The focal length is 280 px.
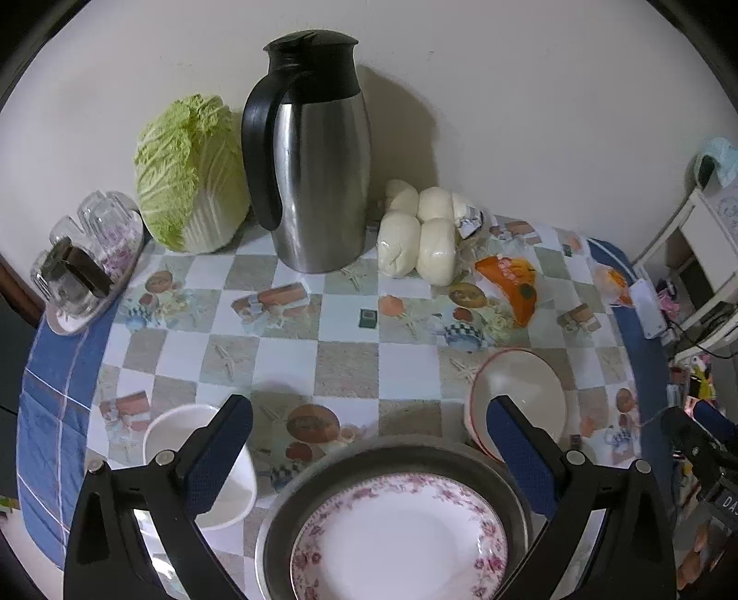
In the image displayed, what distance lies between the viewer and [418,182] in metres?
0.390

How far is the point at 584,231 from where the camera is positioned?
0.432 metres

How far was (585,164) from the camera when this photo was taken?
310 millimetres

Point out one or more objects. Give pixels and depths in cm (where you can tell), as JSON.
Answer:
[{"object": "tray", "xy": [117, 291]}, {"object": "grey metal basin", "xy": [396, 450], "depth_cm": 20.6}, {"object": "flowered plate", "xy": [401, 540], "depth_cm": 19.4}]

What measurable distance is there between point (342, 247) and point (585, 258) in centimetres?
44.6

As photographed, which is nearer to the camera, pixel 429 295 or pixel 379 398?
pixel 379 398

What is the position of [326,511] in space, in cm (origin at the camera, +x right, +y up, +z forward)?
(-3.2, -15.1, 18.1)

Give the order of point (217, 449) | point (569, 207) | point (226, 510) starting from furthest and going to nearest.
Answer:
1. point (569, 207)
2. point (226, 510)
3. point (217, 449)

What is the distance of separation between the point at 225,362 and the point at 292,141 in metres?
0.235

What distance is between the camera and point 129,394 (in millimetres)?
246

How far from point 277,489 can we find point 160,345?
222 mm

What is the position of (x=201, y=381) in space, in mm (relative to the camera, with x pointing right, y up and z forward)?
(-183, -71, 269)

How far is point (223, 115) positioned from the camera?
0.703ft

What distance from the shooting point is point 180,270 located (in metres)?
0.336

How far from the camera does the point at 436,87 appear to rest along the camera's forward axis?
0.843ft

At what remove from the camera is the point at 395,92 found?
0.268m

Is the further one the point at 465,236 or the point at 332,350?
the point at 465,236

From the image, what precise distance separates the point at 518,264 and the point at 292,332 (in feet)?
0.963
